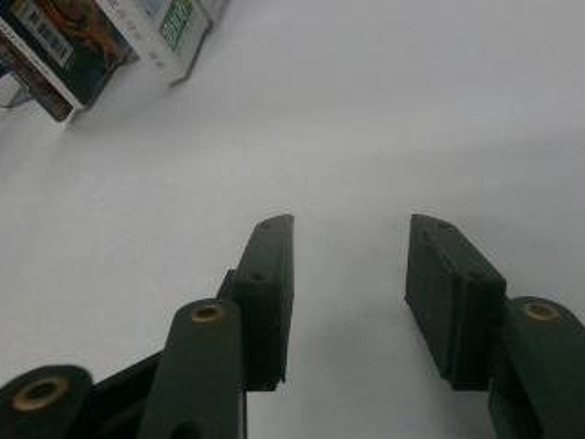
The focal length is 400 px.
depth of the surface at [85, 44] It's about 11.0 in away.
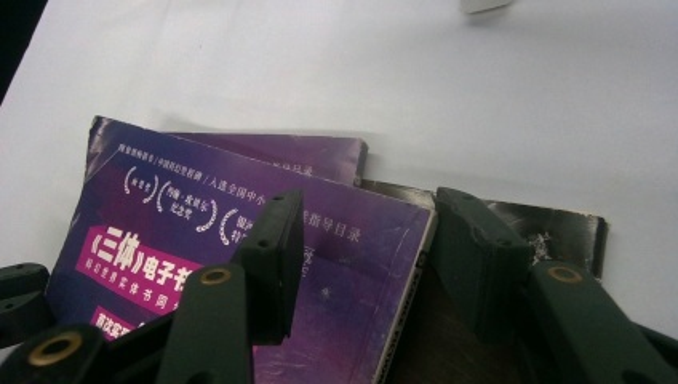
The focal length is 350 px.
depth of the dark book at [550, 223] It's about 3.8 in away.
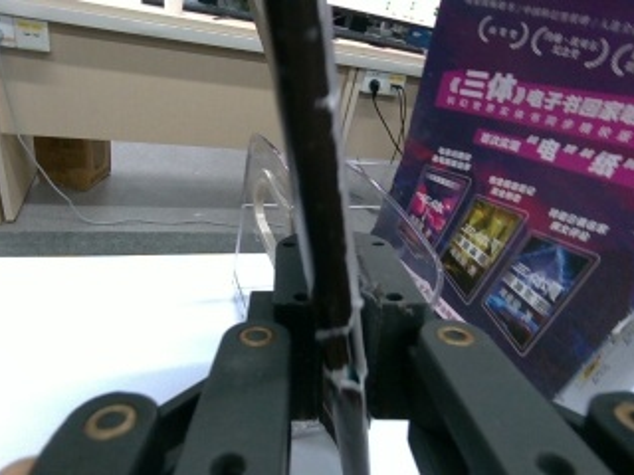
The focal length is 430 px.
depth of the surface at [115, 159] It's about 80.0 in away.
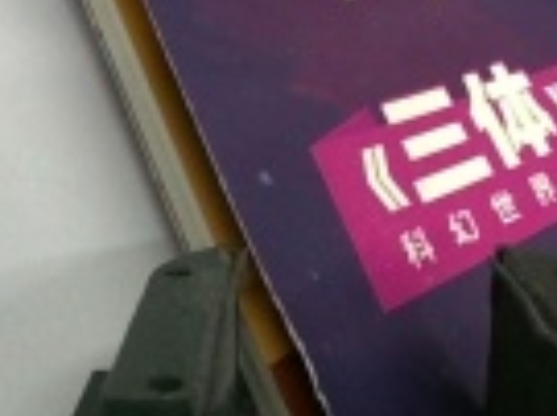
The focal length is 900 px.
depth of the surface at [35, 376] It's about 4.1 in away.
